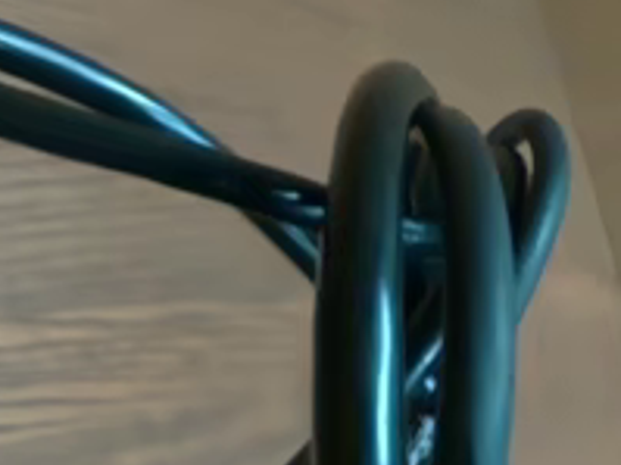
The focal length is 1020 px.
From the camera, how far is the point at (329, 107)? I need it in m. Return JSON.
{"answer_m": 0.681}

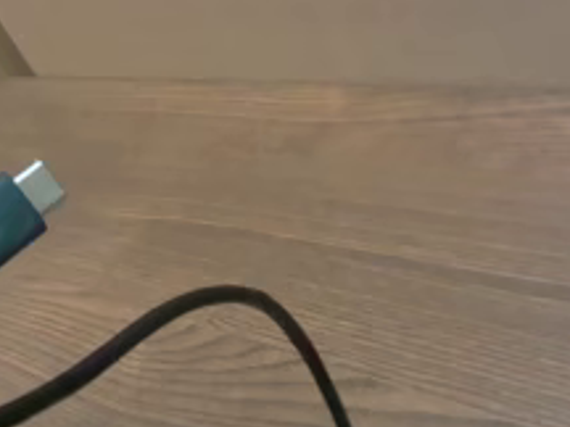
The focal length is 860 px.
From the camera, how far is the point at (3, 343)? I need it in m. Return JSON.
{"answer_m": 0.666}

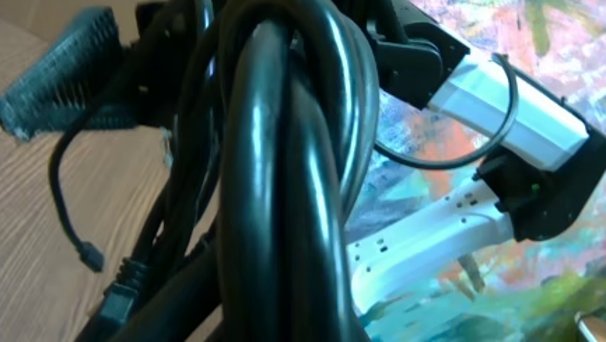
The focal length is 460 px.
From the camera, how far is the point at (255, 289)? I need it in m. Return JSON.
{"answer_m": 0.063}

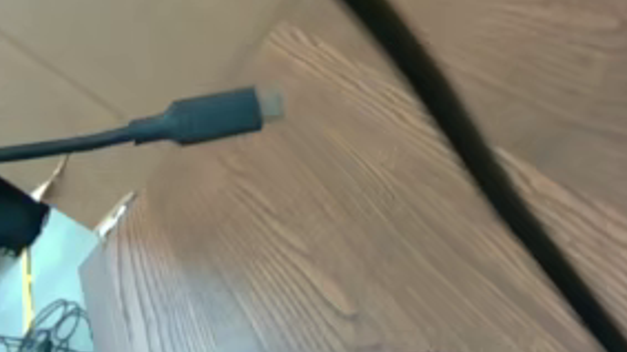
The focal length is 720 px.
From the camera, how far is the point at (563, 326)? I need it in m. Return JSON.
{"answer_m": 0.432}

